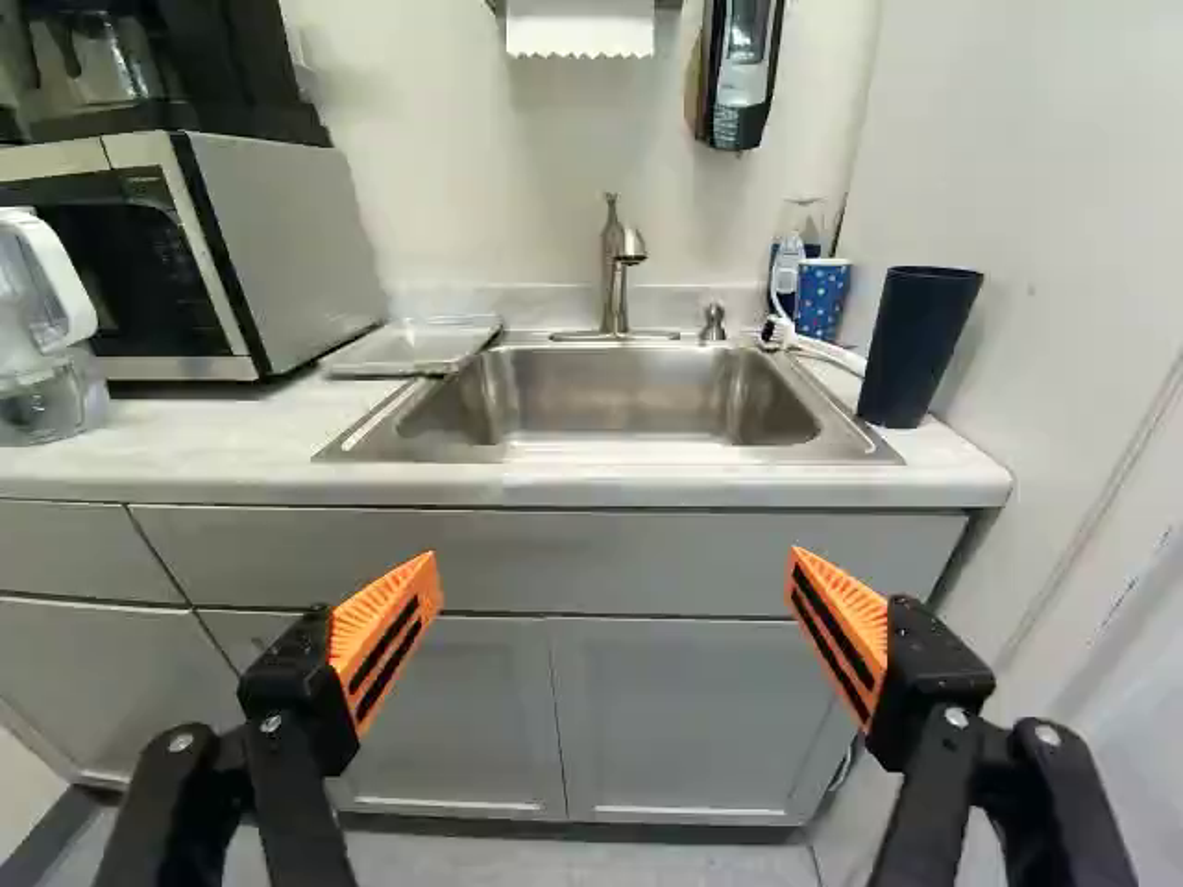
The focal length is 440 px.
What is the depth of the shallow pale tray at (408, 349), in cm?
72.1
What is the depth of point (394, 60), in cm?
74.1
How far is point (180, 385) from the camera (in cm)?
67.3
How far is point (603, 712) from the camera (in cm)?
64.3
